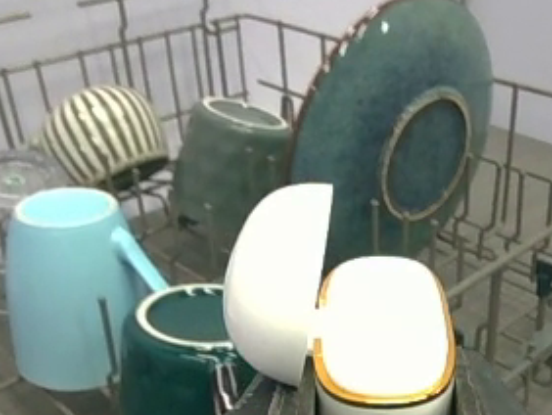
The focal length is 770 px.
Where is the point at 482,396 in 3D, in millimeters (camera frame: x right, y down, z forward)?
(30, 28, 109)

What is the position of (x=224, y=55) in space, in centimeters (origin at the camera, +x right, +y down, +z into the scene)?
(-4.9, -15.2, 80.9)

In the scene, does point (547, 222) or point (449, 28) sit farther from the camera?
point (547, 222)

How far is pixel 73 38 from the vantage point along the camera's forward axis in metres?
0.71

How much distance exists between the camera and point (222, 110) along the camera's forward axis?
2.056ft

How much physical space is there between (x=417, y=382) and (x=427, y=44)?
1.342 ft

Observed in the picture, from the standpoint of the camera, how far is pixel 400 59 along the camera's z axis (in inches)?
18.91

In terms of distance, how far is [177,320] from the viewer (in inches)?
15.12

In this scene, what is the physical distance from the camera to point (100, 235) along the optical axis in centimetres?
45.8

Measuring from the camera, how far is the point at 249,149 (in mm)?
601

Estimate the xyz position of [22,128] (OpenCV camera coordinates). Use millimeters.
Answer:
(-211, -65, 701)

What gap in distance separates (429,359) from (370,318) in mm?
13

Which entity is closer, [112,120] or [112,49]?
[112,120]

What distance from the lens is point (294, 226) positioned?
0.426ft

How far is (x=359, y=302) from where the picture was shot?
5.06 inches

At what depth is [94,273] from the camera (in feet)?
1.50

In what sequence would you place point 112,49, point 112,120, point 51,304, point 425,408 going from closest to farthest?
point 425,408 → point 51,304 → point 112,120 → point 112,49

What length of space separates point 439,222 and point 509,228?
0.18m

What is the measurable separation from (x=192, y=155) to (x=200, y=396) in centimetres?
29.7

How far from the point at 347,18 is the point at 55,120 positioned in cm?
38.7

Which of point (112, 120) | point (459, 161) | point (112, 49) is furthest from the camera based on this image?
point (112, 49)

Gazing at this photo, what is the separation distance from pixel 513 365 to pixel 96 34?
46.4 centimetres

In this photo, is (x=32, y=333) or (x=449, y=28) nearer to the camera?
(x=32, y=333)
